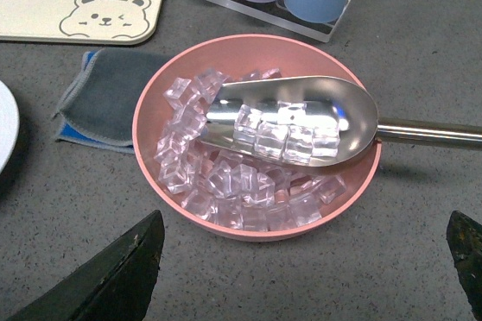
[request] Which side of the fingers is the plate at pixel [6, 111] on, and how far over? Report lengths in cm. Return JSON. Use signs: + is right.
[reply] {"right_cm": -26.6}
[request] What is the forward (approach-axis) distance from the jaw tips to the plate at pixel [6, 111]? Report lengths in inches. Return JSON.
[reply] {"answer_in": 8.9}
